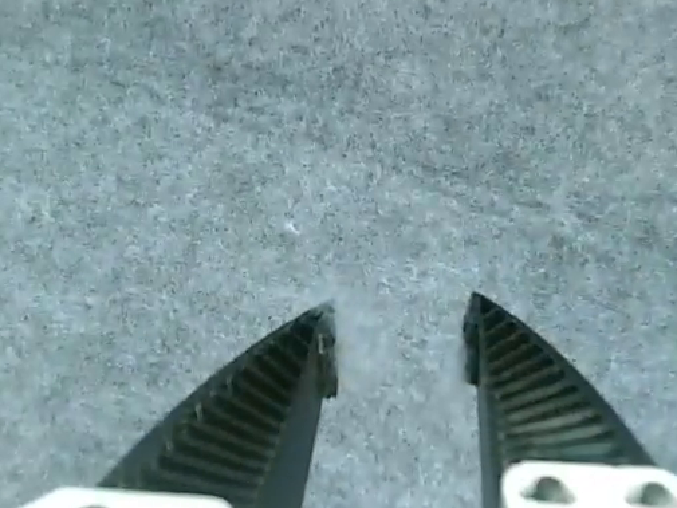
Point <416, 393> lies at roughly 19.7 cm from the camera.
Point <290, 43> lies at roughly 20.0 cm from the camera.
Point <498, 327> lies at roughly 12.1 cm from the camera.
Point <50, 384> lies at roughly 22.4 cm from the camera.
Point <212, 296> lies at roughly 21.0 cm from the camera.
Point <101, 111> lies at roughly 21.5 cm from the camera.
